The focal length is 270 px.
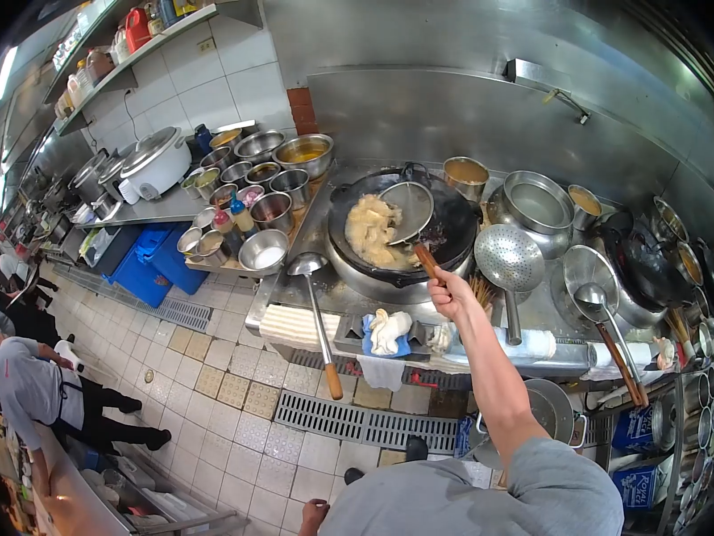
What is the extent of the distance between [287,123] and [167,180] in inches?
29.62

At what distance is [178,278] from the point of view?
1802mm

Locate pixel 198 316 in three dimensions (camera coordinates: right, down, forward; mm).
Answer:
(-1191, 352, 1787)

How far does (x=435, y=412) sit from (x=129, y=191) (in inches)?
88.88

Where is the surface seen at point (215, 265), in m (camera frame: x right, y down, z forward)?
(-0.530, -0.016, 0.932)

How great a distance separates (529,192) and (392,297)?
699mm

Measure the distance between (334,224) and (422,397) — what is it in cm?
101.9

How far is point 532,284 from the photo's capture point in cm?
75.8

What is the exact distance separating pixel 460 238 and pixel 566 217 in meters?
0.52

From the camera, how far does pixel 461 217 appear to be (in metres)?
0.81

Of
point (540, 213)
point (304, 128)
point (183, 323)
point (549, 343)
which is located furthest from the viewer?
point (183, 323)

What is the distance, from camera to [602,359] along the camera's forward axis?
0.52 meters

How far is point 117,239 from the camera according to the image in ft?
4.73

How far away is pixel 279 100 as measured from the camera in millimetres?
1171

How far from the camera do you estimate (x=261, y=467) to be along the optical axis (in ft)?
3.67

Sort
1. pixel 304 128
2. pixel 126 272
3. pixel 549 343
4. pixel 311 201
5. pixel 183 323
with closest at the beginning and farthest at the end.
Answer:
pixel 549 343, pixel 311 201, pixel 304 128, pixel 183 323, pixel 126 272

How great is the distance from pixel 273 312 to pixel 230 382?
3.403ft

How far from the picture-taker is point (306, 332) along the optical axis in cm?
72.5

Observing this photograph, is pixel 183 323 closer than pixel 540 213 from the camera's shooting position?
No

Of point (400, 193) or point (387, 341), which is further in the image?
point (400, 193)

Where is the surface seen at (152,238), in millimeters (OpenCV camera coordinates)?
(-1404, -221, 1498)

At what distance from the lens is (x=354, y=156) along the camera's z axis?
1.35 m

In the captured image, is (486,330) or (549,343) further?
(549,343)
